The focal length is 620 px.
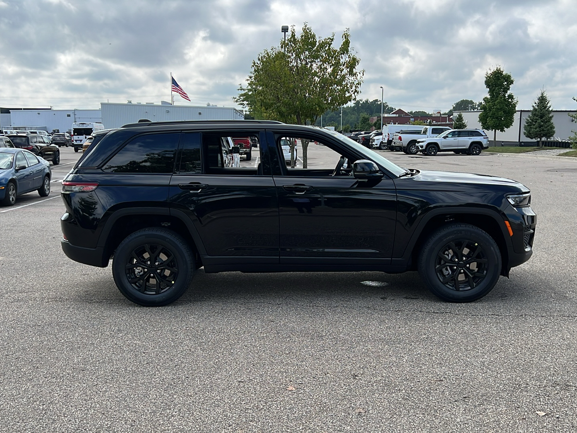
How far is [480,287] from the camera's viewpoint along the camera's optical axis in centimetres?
588

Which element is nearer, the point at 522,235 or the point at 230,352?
the point at 230,352

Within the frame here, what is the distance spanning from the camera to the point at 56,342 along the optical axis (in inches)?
197

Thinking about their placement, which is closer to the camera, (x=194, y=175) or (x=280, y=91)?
(x=194, y=175)

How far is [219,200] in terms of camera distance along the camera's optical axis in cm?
587

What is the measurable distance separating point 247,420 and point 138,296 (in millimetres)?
2657

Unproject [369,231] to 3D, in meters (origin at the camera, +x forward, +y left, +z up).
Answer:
(5.86, -0.77, -0.14)

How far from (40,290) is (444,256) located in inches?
167

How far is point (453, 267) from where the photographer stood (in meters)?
5.93

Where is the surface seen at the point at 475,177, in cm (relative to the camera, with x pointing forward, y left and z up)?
(630, -191, 40)

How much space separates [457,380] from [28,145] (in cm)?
2886

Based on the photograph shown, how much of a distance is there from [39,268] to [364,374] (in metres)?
5.09

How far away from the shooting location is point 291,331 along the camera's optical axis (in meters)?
5.18

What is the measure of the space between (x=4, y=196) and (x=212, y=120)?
409 inches

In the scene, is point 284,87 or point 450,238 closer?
point 450,238

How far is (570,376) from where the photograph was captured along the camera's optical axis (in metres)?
4.15

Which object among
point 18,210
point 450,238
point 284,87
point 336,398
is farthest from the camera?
point 284,87

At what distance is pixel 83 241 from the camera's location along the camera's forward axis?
603 cm

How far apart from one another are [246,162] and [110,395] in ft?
10.7

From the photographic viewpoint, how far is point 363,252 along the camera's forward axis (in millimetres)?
5907

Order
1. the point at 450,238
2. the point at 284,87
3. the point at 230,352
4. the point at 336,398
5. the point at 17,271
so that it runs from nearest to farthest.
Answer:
1. the point at 336,398
2. the point at 230,352
3. the point at 450,238
4. the point at 17,271
5. the point at 284,87

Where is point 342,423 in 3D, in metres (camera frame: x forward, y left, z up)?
(3.55, -0.31, -1.18)

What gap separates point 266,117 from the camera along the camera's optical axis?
1154 inches
